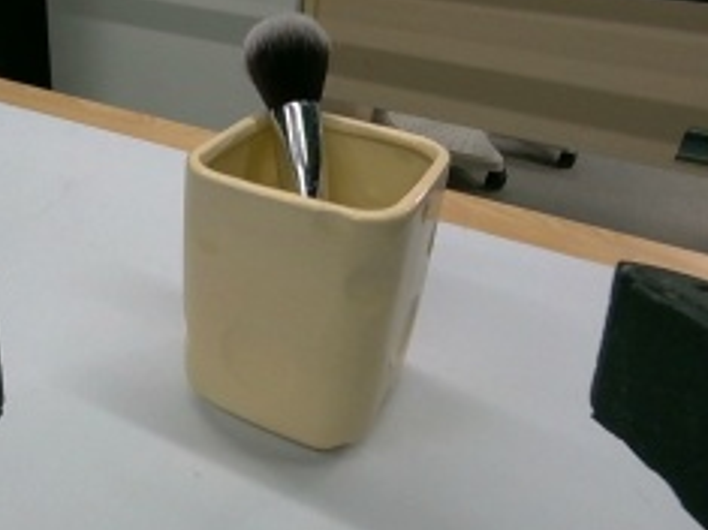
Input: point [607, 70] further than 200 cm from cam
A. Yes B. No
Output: B.
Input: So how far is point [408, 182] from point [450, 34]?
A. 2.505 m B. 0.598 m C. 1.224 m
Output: C.
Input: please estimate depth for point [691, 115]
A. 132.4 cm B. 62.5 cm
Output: A.
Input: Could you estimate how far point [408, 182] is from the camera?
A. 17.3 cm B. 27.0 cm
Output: B.
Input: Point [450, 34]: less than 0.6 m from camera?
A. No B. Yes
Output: A.
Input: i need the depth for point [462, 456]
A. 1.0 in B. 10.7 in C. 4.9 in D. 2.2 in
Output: B.
